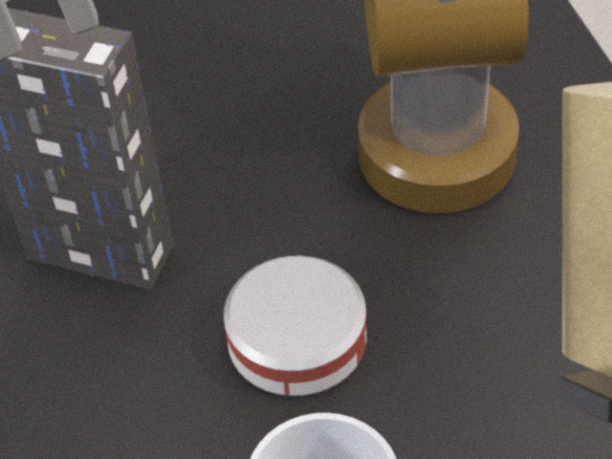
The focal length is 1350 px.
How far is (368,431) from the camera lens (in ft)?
2.19

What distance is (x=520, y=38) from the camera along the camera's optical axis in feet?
2.61

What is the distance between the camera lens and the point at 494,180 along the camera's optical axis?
88.4 centimetres

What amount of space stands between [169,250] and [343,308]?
0.457 ft

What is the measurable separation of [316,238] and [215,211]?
0.07 metres

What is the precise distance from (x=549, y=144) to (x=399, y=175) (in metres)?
0.12

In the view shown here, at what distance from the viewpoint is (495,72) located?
0.98 m

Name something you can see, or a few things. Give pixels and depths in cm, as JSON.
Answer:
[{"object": "box", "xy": [74, 147], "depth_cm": 77.7}, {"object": "can", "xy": [295, 325], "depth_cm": 79.8}]

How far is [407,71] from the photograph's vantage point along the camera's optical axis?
816mm

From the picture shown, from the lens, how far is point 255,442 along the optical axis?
78.9cm

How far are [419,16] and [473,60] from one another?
49mm

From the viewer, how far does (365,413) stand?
0.80m

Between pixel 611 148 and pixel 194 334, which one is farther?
pixel 194 334

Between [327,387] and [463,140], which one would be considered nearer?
[327,387]

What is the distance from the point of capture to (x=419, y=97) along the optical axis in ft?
2.77

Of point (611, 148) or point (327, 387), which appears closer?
point (611, 148)

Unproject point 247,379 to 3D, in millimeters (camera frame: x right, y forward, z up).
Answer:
(-35, 812, -90)

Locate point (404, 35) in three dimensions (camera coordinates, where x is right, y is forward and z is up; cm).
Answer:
(5.7, 78.8, 11.3)
